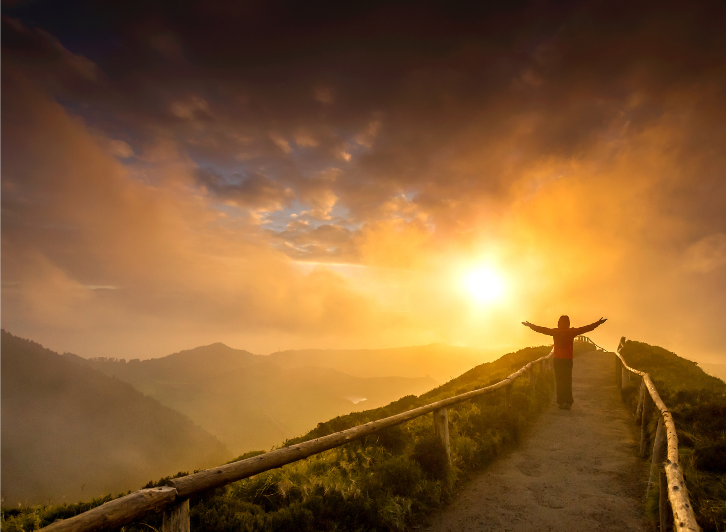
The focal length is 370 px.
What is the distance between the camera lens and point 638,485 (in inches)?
247

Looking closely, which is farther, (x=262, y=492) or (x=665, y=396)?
(x=665, y=396)

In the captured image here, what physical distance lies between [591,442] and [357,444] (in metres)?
6.12

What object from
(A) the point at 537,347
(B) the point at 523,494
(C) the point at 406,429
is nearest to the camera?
(B) the point at 523,494

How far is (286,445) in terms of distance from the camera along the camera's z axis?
30.6ft

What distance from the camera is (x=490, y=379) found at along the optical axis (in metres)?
15.9

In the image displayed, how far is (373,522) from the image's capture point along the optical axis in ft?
16.3

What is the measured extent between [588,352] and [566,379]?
25667mm

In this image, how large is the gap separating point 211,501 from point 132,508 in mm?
2198

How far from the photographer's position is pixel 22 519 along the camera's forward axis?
13.6 feet

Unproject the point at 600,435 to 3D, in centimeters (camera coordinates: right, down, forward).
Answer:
(608, 434, 938)

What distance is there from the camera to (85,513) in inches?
100

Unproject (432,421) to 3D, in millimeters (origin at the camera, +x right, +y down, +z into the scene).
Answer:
(1569, 3487, 8219)

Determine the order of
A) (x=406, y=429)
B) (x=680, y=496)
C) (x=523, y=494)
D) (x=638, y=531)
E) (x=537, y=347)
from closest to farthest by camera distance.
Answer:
(x=680, y=496), (x=638, y=531), (x=523, y=494), (x=406, y=429), (x=537, y=347)

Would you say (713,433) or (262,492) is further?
(713,433)

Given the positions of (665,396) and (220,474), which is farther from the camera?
(665,396)

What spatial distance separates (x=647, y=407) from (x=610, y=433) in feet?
4.08

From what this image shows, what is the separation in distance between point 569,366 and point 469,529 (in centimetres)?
804

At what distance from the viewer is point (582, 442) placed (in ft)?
29.2

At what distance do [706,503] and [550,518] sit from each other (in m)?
1.90

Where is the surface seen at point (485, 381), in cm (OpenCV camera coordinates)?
(517, 487, 1547)

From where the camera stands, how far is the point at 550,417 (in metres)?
11.1

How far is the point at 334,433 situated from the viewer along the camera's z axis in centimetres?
473
